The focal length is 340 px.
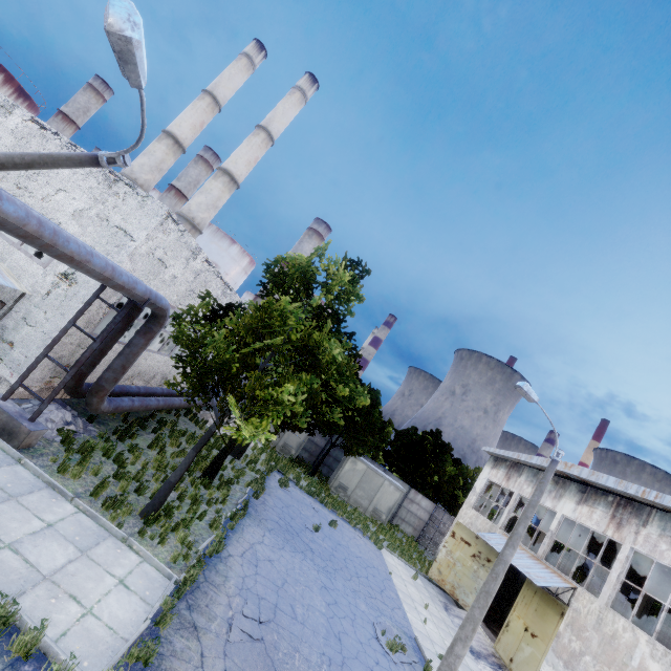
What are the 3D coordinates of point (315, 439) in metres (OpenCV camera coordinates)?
(-1.93, 9.85, 31.69)

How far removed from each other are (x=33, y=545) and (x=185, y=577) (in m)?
3.40

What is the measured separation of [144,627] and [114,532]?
2662 mm

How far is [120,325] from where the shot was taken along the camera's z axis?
37.6ft

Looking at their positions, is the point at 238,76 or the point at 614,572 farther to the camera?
the point at 238,76

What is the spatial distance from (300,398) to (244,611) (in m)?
5.88

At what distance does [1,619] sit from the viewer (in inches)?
196

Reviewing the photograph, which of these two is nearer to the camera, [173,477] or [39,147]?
[173,477]

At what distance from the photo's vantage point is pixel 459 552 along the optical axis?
2131 centimetres

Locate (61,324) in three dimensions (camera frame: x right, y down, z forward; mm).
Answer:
(-8906, -358, 10898)

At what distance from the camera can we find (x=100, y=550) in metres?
7.61

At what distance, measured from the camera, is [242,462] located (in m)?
19.4

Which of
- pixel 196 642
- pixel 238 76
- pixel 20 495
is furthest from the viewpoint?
pixel 238 76

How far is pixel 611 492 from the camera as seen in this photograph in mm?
16703

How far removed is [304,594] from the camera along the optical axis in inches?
444

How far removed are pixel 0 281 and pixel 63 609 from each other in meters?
9.20

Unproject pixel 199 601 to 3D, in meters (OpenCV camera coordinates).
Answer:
(-3.29, 6.44, 8.12)

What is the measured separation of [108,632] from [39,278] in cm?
1055

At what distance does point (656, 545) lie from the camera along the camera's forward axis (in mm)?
13398

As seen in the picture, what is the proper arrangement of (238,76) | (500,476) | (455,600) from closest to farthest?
(455,600)
(500,476)
(238,76)

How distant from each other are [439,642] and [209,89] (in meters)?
47.3

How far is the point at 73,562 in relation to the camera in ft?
22.7

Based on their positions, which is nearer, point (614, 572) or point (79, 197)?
point (79, 197)
